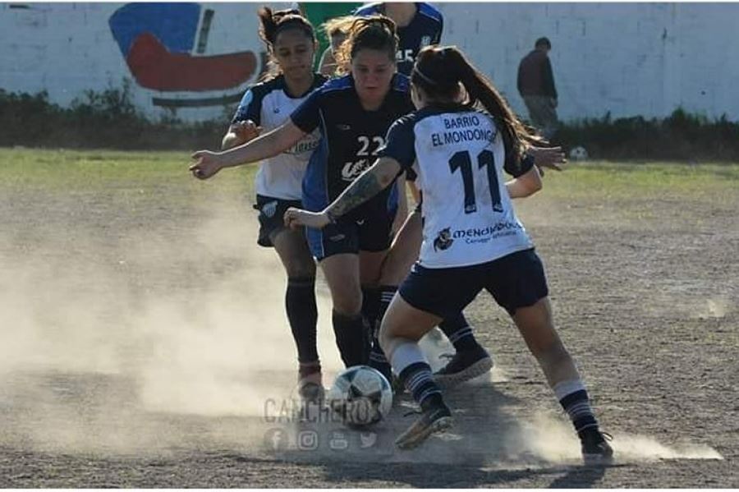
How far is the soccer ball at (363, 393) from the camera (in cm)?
1195.8
